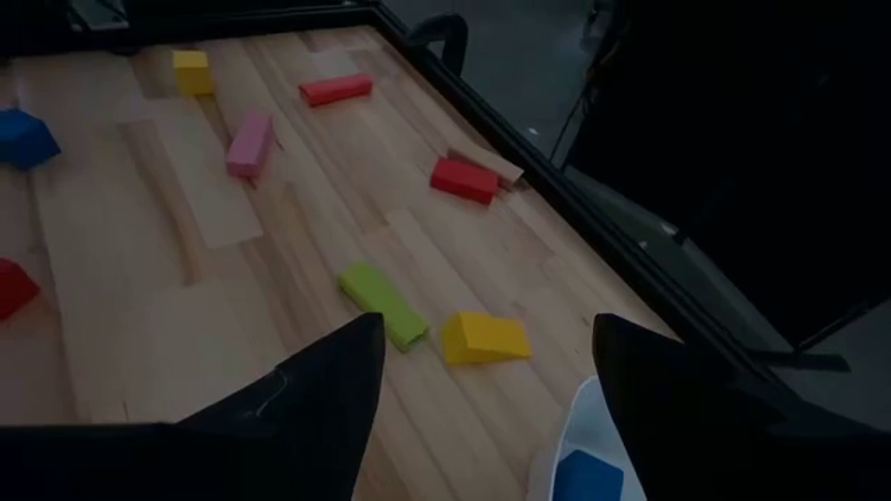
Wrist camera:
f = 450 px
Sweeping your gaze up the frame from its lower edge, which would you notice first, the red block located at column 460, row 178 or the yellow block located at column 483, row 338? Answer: the yellow block
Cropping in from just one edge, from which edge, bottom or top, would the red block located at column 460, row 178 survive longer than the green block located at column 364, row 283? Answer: bottom
